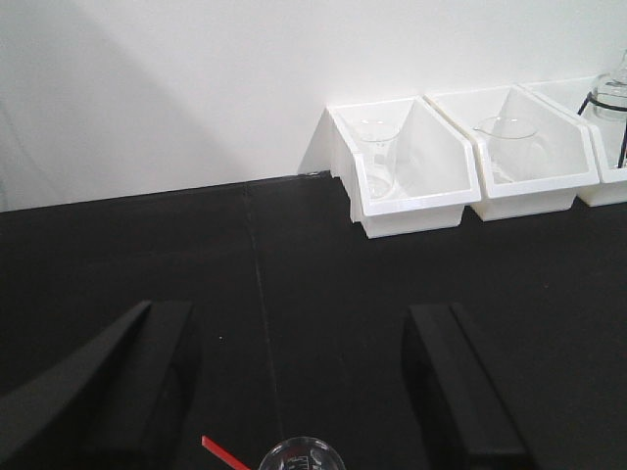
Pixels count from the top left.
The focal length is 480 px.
1. Tell me the distance between the surface at (x=405, y=159) and the surface at (x=535, y=224).
A. 39.5 centimeters B. 21.7 centimeters
B
2. Tell me the distance between the surface at (x=544, y=37) and the surface at (x=168, y=108).
A. 86.7 centimeters B. 58.8 centimeters
B
3. Tell me the distance between the surface at (x=474, y=232) and the surface at (x=105, y=380).
A. 41.6 centimeters B. 92.8 centimeters C. 62.1 centimeters
C
4. which is nearer, the surface at (x=474, y=232) or the surface at (x=105, y=380)
A. the surface at (x=474, y=232) B. the surface at (x=105, y=380)
B
5. Can you tell how far the surface at (x=535, y=224) is from the camera?
A. 32.1 centimeters B. 15.8 centimeters C. 65.4 centimeters D. 133.1 centimeters
C
6. Depth to the surface at (x=405, y=159), please.
A. 141.1 centimeters B. 257.0 centimeters C. 77.4 centimeters
C
7. Let me know the depth of the surface at (x=94, y=357).
A. 18.5 centimeters B. 8.5 centimeters
B
8. The surface at (x=544, y=37) is how far from the camera?
A. 46.3 centimeters B. 28.3 centimeters C. 76.0 centimeters D. 124.6 centimeters
C
